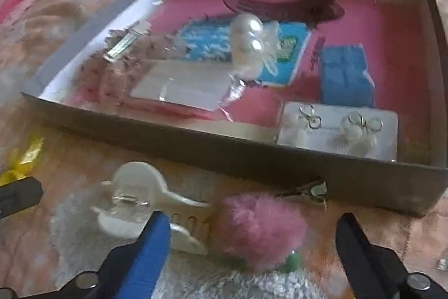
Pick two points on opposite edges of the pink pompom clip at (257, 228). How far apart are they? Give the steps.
True span ≈ 3.4 cm
Endpoints: (245, 264), (269, 193)
Apparent span = √((269 − 245)² + (264 − 193)²) = 75 px
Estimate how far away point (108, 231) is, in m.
0.135
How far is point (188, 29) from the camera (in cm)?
28.3
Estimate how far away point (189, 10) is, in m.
0.311
